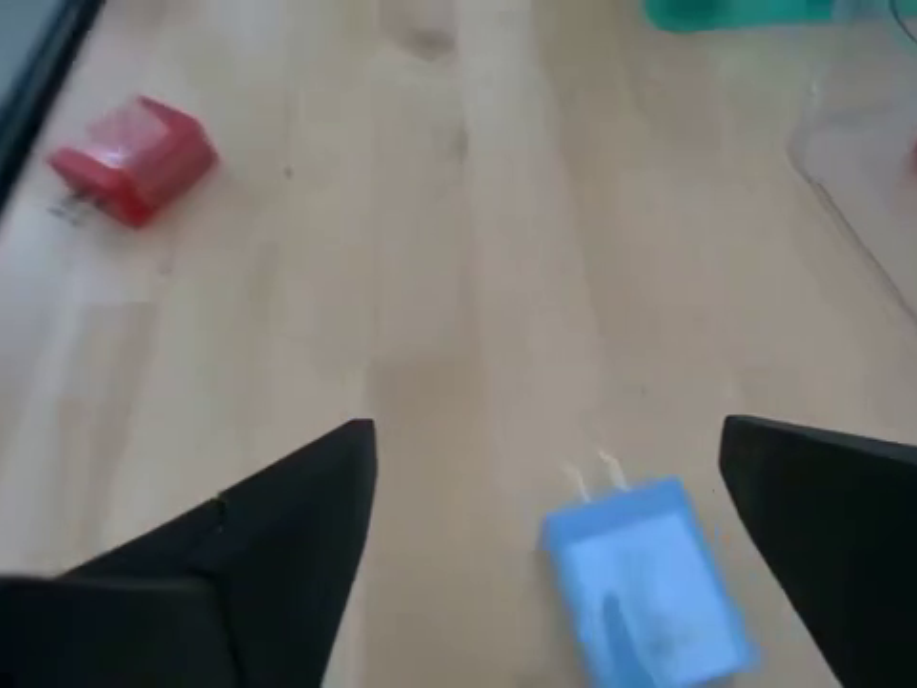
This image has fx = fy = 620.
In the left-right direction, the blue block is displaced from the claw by 3.1 cm right.
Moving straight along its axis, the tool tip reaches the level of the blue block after 4.0 cm.
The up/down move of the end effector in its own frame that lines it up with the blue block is 7.6 cm down.
